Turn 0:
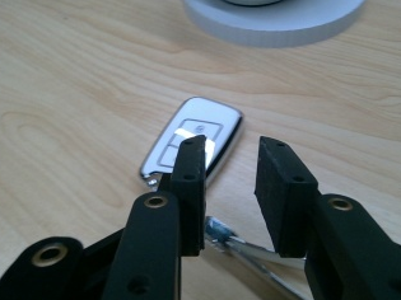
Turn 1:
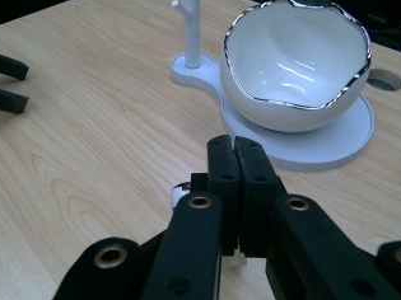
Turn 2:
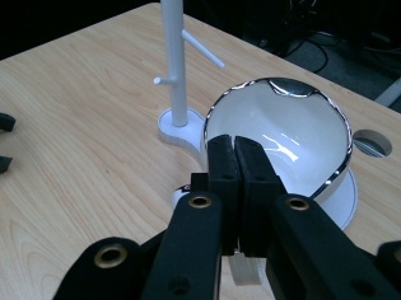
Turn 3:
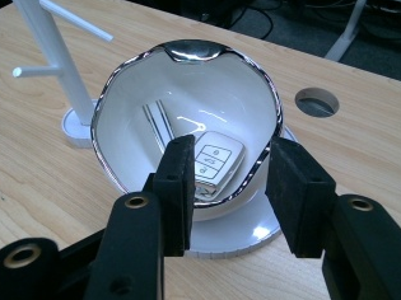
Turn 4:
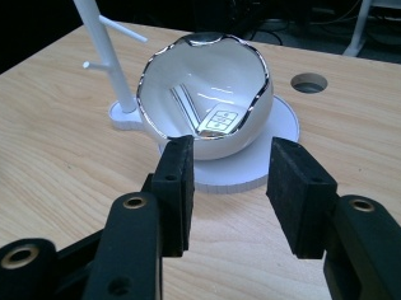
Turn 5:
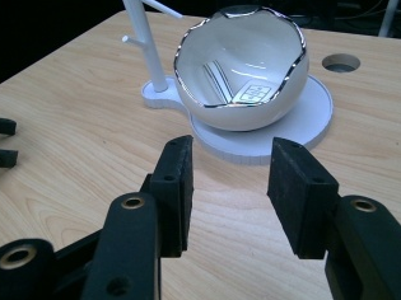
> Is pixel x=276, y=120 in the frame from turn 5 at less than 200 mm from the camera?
No.
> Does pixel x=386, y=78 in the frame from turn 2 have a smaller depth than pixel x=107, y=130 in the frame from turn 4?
No.
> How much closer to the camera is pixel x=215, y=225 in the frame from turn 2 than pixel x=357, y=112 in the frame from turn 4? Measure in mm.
270 mm.
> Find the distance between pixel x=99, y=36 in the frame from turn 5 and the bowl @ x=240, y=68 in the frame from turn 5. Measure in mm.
413 mm.
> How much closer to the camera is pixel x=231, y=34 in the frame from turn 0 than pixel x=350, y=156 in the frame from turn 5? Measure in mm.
48 mm.
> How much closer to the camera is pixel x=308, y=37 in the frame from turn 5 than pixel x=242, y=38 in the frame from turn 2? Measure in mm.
1278 mm.
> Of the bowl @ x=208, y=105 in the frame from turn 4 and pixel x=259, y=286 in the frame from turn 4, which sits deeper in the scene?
The bowl @ x=208, y=105 in the frame from turn 4.
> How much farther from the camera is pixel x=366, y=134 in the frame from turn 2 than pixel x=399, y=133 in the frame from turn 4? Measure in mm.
72 mm.
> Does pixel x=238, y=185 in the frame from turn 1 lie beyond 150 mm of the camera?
No.
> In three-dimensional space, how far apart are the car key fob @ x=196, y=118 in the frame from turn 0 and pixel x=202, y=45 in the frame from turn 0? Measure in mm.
91 mm.
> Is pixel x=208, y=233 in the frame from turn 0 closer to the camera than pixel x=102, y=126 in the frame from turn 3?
Yes.
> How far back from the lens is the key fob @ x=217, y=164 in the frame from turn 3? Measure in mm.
219 mm.
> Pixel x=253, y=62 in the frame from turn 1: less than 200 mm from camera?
No.
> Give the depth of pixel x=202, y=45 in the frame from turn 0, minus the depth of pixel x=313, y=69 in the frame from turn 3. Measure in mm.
-122 mm.
